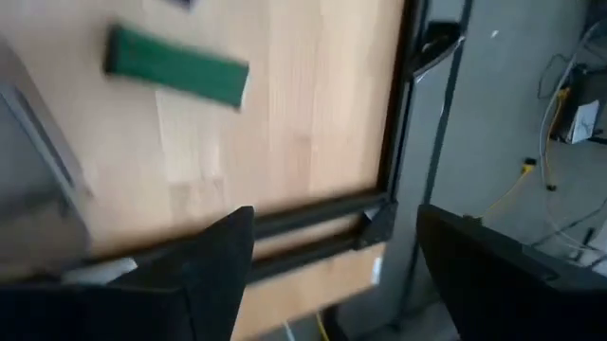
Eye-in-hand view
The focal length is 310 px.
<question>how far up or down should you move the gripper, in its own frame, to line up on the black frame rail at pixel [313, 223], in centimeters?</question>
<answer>It's 12.0 centimeters down.</answer>
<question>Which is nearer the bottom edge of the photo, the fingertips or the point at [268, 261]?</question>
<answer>The point at [268, 261] is nearer the bottom of the photo than the fingertips.</answer>
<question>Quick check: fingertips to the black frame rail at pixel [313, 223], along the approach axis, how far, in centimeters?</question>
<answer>Around 20.4 centimeters forward.</answer>
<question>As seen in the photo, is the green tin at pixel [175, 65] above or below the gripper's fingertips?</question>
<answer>The green tin at pixel [175, 65] appears above the gripper's fingertips in the photo.</answer>
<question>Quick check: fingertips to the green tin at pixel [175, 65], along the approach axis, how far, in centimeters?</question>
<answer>Around 9.4 centimeters forward.</answer>
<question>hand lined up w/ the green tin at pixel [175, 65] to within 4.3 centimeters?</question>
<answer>no</answer>
